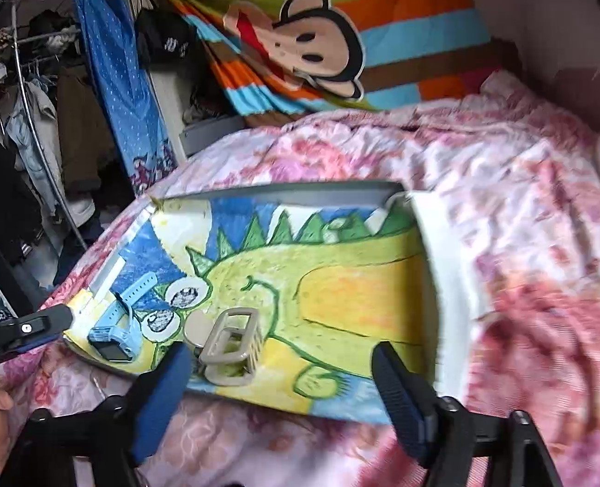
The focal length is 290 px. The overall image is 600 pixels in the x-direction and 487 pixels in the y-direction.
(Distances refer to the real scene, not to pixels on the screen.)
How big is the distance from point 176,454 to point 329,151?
56.5 cm

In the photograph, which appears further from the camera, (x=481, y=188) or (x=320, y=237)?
(x=481, y=188)

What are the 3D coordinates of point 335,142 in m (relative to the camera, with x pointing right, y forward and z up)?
(0.109, 0.822, 0.308)

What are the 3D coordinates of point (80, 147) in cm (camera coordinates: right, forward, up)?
(-76.8, 74.6, 37.2)

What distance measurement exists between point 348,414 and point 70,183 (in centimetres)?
105.9

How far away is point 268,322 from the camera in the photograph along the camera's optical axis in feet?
0.764

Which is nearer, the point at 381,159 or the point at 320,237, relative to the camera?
the point at 320,237

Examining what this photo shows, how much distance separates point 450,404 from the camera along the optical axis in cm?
7.0

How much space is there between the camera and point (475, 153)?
565mm

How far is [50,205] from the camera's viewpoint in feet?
2.513

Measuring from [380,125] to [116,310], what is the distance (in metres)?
1.054

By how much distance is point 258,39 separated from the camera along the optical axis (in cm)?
117.3

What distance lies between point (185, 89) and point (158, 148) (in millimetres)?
467

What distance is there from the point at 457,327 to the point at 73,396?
0.357 m

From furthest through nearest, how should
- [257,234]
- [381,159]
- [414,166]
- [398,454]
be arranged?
[381,159] > [414,166] > [257,234] > [398,454]

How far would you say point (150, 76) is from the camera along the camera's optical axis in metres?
1.061

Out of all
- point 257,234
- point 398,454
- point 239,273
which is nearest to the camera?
point 398,454

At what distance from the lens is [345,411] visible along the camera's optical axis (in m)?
0.137

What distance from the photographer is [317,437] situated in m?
0.161

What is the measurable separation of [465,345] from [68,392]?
1.205ft

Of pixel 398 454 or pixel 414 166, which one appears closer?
pixel 398 454

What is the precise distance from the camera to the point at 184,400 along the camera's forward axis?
183mm

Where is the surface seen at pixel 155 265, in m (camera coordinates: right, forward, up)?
(-0.176, 0.317, -0.024)
